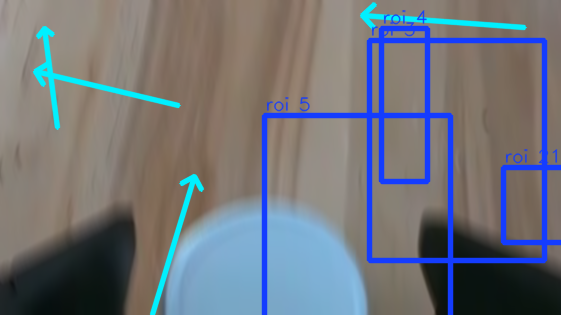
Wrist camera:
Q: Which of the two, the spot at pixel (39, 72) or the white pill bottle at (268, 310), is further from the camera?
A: spot at pixel (39, 72)
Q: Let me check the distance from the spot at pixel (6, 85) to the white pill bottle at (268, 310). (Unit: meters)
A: 0.126
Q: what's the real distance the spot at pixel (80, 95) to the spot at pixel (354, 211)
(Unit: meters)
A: 0.101
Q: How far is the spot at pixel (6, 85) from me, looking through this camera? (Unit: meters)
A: 0.152
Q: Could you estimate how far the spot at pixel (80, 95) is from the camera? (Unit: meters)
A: 0.156
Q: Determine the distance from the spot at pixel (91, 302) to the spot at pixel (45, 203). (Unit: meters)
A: 0.078
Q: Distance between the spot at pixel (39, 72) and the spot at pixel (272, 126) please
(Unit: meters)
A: 0.082
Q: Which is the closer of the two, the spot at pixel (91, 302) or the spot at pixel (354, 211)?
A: spot at pixel (91, 302)
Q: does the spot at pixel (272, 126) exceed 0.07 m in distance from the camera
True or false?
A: True.
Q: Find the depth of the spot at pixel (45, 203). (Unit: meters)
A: 0.144
